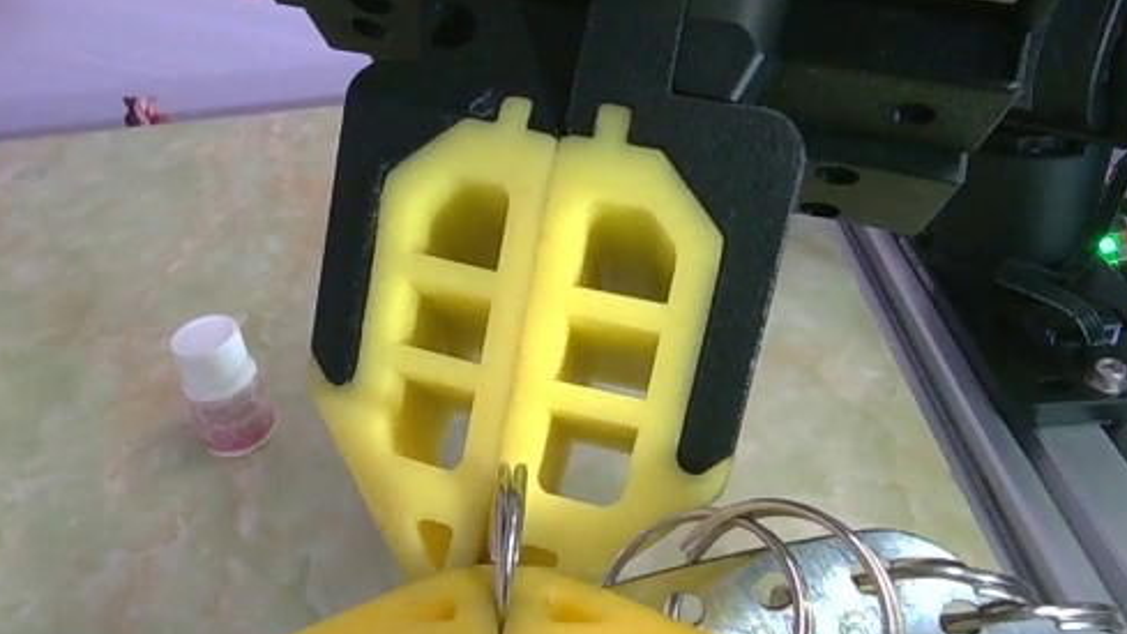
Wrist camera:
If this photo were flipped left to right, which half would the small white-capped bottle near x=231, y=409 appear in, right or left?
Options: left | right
right
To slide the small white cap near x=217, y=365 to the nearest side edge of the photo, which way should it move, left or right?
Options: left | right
left
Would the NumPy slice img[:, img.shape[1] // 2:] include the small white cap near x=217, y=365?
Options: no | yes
no
